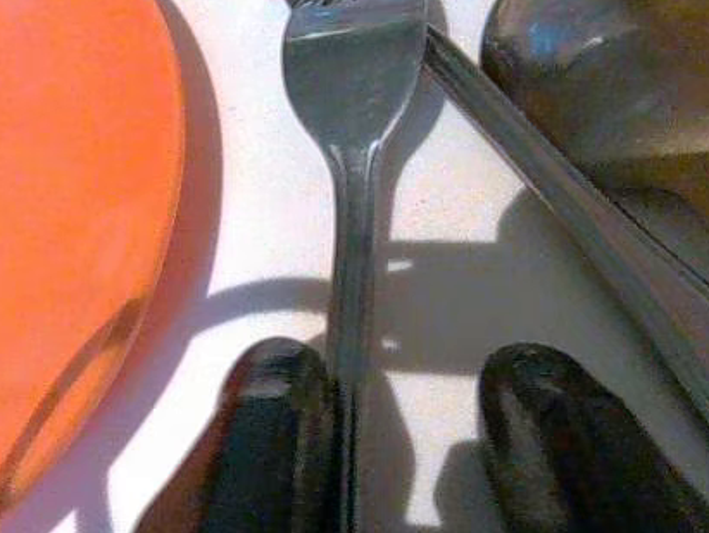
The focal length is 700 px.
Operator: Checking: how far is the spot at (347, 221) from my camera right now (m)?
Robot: 0.125 m
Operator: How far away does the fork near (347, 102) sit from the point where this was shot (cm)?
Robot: 13.0 cm
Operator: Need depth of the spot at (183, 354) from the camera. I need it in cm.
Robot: 12.2 cm
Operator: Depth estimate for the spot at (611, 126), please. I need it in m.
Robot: 0.120 m
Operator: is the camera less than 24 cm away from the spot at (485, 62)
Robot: yes
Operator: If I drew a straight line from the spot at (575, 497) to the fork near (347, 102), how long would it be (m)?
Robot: 0.084 m
